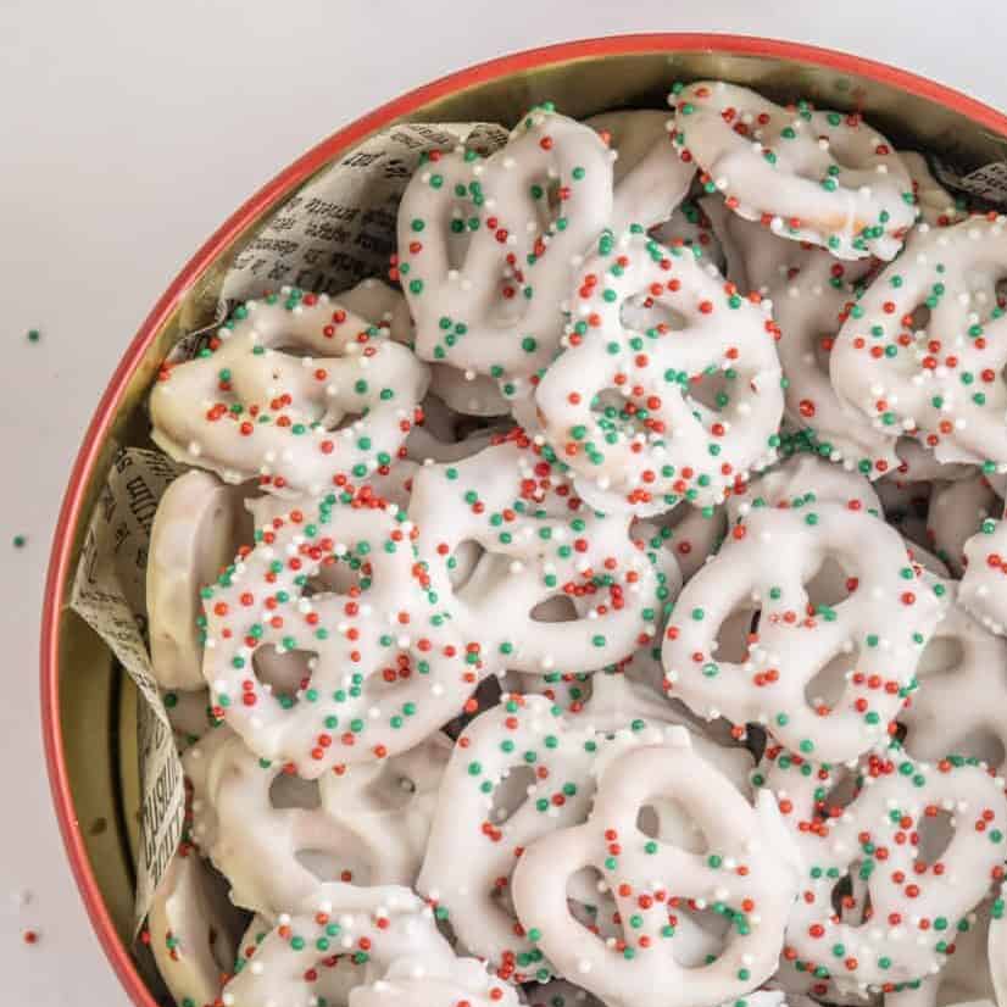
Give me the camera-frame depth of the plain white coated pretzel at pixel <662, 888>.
45.8 centimetres.

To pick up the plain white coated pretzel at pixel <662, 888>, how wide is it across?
3.8 centimetres.

